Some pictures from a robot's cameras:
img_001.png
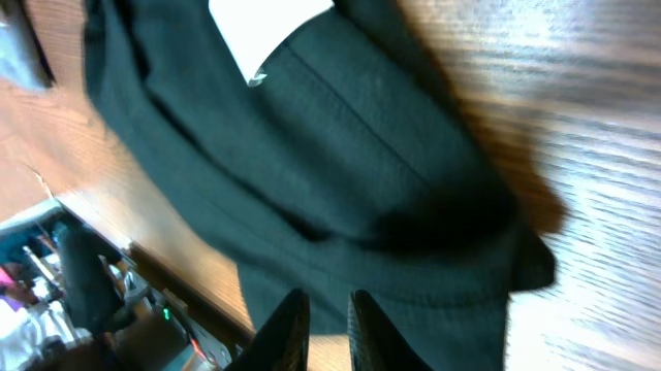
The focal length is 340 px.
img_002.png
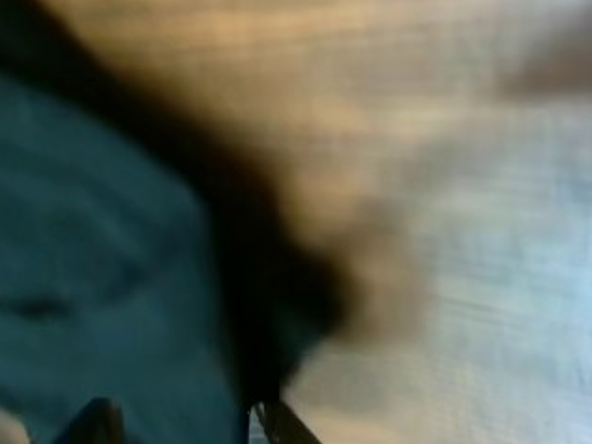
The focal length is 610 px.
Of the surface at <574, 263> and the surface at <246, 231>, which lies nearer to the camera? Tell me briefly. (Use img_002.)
The surface at <574, 263>, it seems.

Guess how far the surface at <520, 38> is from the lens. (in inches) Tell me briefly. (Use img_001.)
Depth: 3.7 inches.

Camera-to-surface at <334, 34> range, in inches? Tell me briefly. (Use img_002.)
About 4.8 inches from the camera.

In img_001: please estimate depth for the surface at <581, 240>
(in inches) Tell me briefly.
Depth: 4.3 inches.

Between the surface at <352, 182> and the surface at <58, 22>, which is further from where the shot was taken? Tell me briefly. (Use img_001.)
Probably the surface at <58, 22>.

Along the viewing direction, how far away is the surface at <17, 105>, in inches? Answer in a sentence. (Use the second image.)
Its depth is about 5.4 inches.

